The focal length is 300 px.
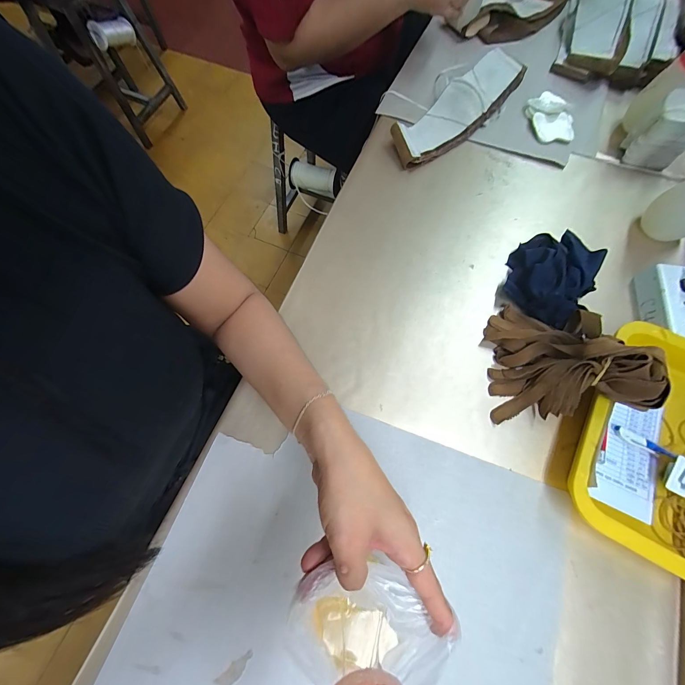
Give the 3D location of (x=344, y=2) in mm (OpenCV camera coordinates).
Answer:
(3, -660, 592)

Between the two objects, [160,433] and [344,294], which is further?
[344,294]

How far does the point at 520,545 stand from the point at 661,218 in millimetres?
501

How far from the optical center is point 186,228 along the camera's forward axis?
24.6 centimetres

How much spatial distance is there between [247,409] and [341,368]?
125 mm

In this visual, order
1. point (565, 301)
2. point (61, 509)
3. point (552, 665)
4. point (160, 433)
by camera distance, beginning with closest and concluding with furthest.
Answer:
1. point (61, 509)
2. point (160, 433)
3. point (552, 665)
4. point (565, 301)

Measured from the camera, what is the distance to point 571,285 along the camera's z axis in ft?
1.26

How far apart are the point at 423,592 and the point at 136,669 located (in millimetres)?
292

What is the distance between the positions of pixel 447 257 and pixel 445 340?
131 millimetres

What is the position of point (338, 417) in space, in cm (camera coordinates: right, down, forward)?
(-0.3, 5.7, 22.9)

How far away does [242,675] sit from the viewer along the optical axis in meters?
0.28

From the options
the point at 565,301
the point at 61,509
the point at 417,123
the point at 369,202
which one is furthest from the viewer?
the point at 417,123

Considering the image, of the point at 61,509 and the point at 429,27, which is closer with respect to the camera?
the point at 61,509

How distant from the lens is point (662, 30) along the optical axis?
566 mm

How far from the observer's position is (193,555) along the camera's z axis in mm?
313

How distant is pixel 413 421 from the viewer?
0.37 m

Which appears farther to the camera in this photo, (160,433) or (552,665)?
(552,665)

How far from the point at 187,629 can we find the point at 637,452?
520 millimetres

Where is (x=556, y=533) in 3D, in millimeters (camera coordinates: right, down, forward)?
(233, 208, 327)

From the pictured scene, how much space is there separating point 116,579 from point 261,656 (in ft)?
0.54

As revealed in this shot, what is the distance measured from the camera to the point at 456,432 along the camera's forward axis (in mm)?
362

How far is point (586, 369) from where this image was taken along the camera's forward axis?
1.073ft

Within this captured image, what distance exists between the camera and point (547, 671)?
0.29m
